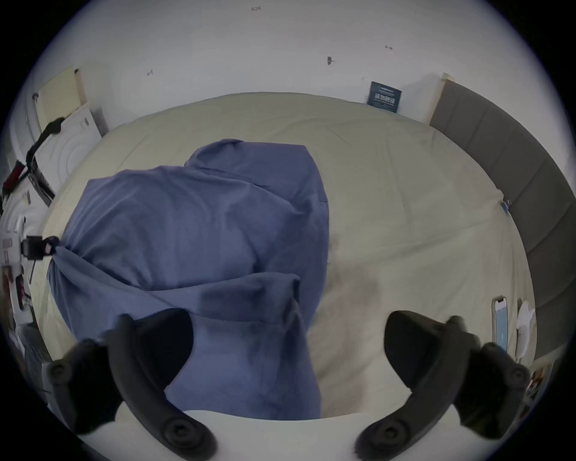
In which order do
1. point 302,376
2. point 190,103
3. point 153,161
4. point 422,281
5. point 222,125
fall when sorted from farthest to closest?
point 190,103 > point 222,125 > point 153,161 > point 422,281 > point 302,376

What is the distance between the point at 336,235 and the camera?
19.3cm

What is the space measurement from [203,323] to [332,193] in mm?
236

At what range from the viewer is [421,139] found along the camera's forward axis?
1.247ft

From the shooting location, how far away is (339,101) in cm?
54.0

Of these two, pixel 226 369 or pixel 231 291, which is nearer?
pixel 226 369

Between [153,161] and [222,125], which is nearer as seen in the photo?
[153,161]

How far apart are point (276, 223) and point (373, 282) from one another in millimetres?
126

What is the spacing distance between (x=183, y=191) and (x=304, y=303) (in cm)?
21.0

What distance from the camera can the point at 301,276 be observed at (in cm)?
16.1

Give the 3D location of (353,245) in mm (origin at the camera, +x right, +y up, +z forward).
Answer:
(75, -17, 186)

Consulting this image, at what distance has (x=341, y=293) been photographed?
0.520 feet

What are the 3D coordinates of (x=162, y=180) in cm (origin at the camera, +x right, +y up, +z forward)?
(-20.1, 8.1, 21.7)

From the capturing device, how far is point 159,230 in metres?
0.179

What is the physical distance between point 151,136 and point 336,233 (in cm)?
60.4

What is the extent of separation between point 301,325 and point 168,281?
0.486 ft

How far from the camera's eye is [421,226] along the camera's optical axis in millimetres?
201

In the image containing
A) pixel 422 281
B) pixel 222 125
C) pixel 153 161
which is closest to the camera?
pixel 422 281

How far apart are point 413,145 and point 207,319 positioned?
0.580 meters

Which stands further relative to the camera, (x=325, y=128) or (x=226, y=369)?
(x=325, y=128)

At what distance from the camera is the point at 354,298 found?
155 millimetres

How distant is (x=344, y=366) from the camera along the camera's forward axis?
0.392ft

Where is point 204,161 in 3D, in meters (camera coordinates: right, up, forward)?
(-0.124, 0.102, 0.220)
